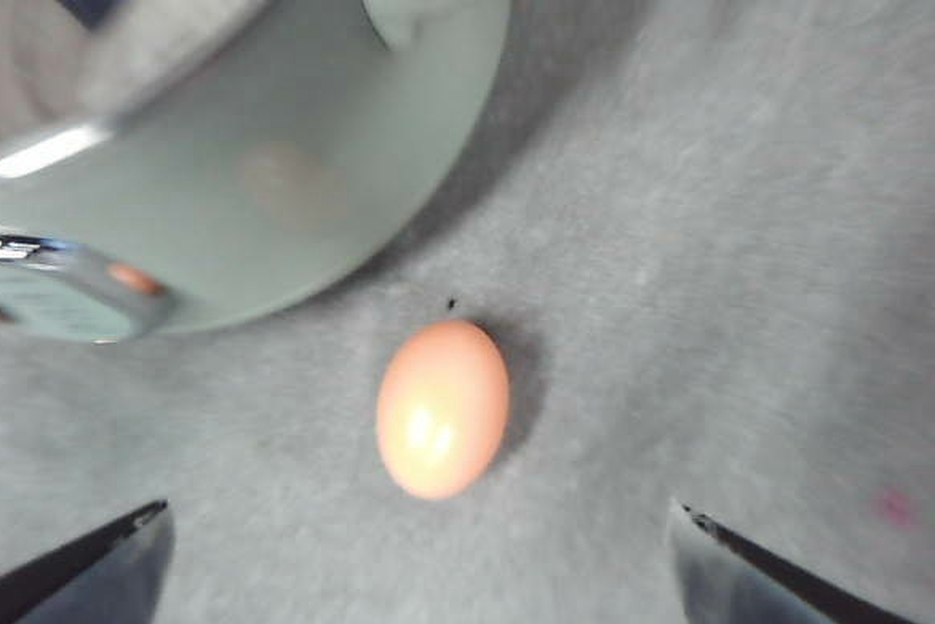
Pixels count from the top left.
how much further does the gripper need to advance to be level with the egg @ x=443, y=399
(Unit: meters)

0.09

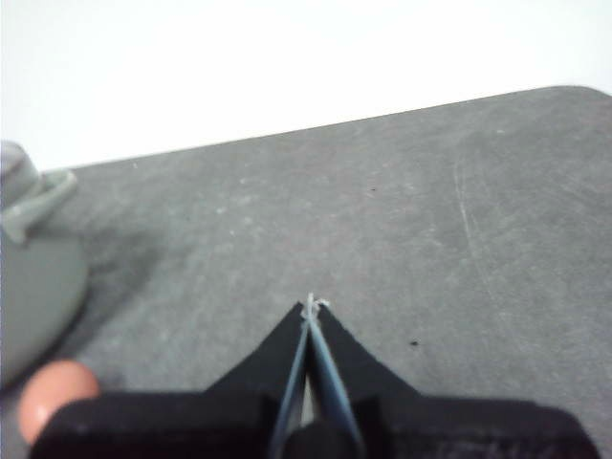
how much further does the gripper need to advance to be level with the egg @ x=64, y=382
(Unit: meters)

0.10

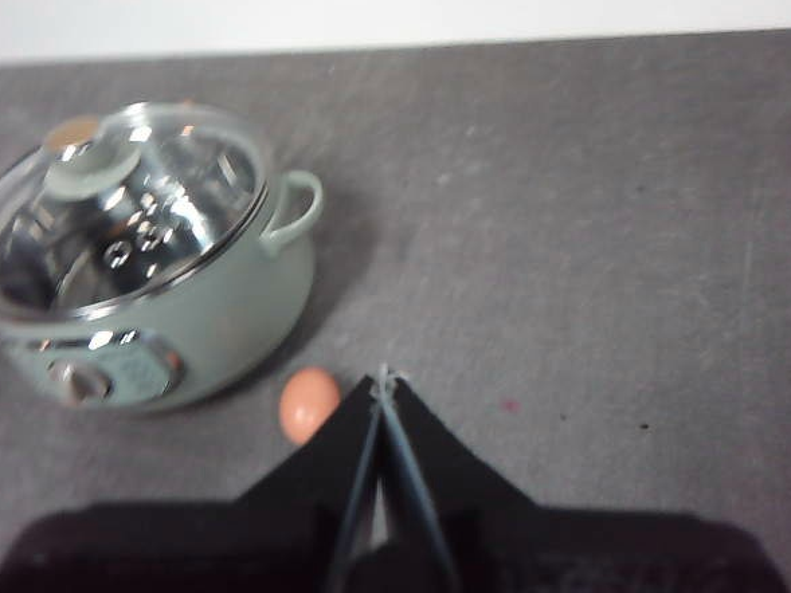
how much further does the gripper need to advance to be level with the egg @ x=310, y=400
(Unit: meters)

0.24

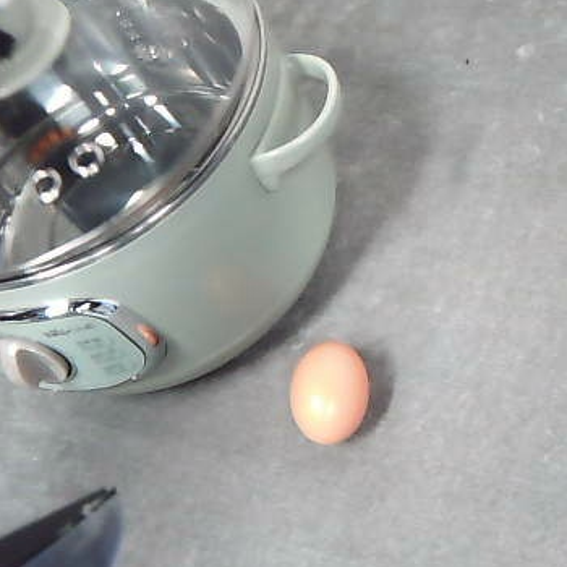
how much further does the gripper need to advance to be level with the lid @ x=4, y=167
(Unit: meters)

0.35

